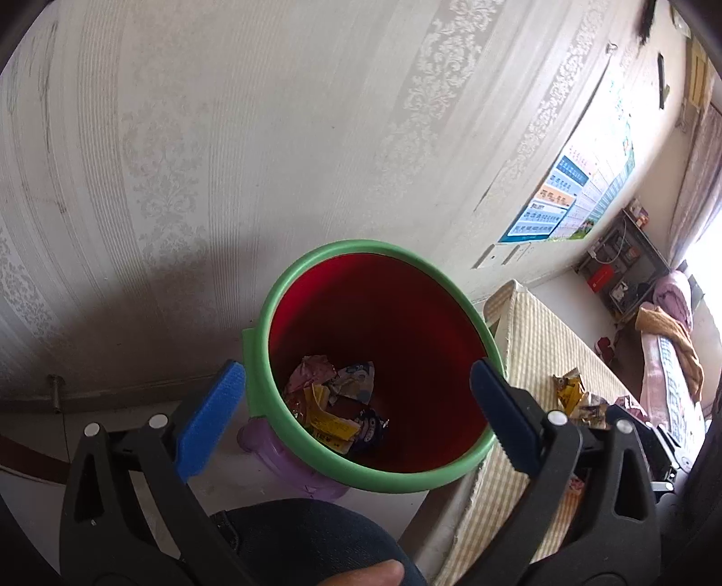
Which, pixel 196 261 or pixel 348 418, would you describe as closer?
pixel 196 261

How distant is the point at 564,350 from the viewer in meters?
0.356

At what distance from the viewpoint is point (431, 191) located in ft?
1.245

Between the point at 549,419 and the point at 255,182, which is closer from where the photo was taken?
the point at 549,419

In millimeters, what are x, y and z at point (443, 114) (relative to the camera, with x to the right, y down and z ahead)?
(100, -200, 275)

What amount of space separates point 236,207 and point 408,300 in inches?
9.08

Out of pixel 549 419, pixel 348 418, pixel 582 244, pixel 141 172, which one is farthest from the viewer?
pixel 582 244

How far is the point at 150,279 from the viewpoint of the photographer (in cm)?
26.6

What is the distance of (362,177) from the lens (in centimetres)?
30.8

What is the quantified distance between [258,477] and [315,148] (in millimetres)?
626

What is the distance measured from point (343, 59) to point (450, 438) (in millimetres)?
384

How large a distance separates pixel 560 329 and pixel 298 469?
1.701 ft

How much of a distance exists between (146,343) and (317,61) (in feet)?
1.473

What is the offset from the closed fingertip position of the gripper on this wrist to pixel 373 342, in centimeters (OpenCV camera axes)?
(2.2, 5.5, 27.8)

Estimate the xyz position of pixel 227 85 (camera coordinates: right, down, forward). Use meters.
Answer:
(-0.105, -0.158, 0.162)

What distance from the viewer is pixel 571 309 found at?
4.692 feet

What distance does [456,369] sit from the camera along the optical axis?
1.026 feet

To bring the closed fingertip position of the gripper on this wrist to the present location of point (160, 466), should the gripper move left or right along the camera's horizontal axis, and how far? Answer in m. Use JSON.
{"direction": "left", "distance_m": 0.050}

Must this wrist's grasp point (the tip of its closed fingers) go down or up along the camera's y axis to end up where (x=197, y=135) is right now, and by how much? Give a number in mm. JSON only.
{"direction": "up", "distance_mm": 160}

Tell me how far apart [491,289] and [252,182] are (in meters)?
0.927

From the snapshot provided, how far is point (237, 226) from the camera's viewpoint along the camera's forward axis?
0.281 metres

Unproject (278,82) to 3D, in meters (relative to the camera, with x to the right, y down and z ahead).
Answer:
(-0.068, -0.167, 0.180)

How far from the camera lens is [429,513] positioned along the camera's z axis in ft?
0.593

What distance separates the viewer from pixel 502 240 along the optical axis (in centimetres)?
64.4

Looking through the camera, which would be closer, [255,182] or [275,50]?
[275,50]

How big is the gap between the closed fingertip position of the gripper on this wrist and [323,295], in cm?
19.5

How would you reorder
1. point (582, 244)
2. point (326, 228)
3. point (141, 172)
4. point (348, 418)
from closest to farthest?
point (141, 172) → point (326, 228) → point (348, 418) → point (582, 244)
